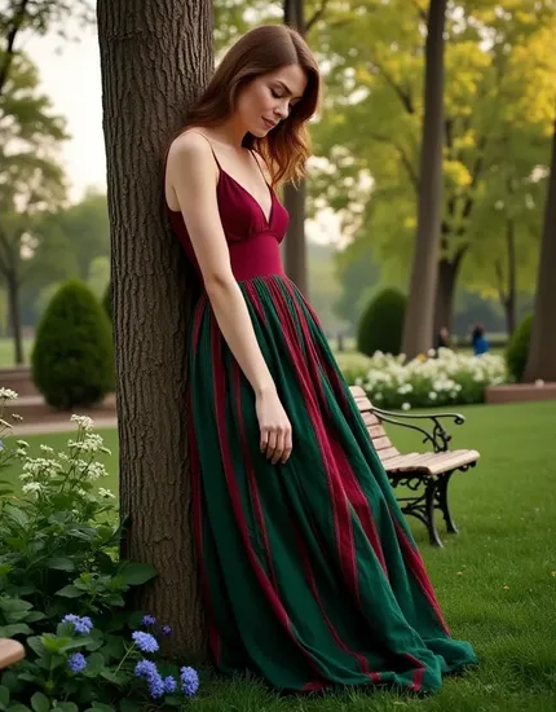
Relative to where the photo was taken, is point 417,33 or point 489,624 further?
point 417,33

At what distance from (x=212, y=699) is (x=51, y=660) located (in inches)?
24.0

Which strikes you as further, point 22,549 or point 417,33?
point 417,33

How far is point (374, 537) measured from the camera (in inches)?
142

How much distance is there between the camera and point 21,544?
3.45 metres

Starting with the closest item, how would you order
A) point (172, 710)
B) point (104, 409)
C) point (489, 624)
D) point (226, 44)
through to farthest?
point (172, 710), point (489, 624), point (104, 409), point (226, 44)

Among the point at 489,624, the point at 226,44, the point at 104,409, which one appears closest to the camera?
the point at 489,624

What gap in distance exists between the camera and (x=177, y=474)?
3.62m

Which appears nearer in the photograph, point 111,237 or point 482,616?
point 111,237

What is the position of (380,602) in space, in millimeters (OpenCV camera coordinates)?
(331, 793, 3477)

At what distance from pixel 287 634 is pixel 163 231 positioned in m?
1.38

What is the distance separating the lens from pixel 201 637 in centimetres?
363

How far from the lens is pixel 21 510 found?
12.4 feet

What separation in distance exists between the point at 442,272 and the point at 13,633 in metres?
28.9

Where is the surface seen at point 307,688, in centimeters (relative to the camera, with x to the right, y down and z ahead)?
(9, 105, 341)

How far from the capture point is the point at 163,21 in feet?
11.9

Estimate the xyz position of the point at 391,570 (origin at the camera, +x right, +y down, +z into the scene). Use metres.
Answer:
(0.38, 0.72, 3.65)

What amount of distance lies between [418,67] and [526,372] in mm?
11586

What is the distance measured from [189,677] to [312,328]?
124 centimetres

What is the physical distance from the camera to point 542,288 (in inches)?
654

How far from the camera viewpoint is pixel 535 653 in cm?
373

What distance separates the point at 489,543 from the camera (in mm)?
6066

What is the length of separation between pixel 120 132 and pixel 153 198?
0.25 metres
